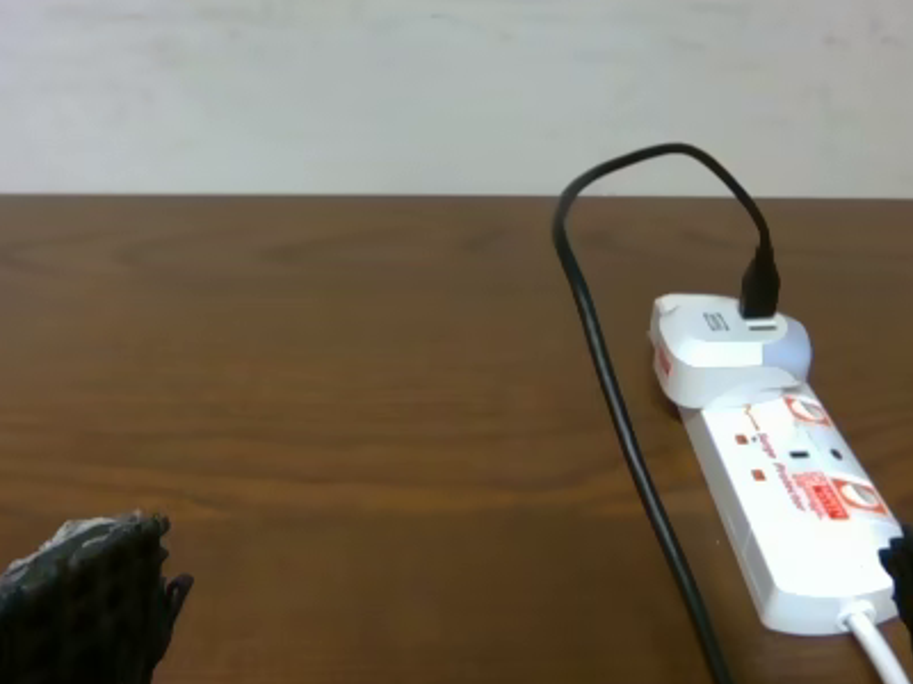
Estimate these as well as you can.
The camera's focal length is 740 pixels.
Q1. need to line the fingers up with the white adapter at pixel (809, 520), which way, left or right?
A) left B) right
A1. B) right

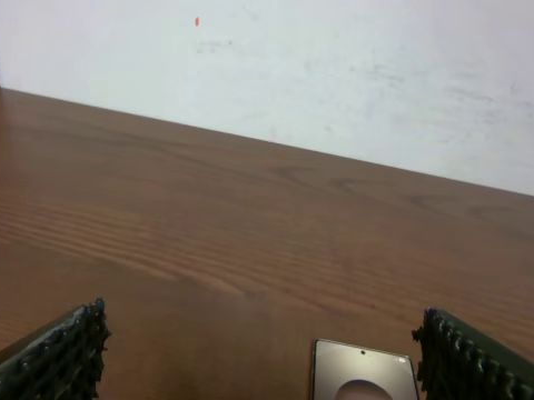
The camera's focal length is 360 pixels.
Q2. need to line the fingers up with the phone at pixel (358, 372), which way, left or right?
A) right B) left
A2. A) right

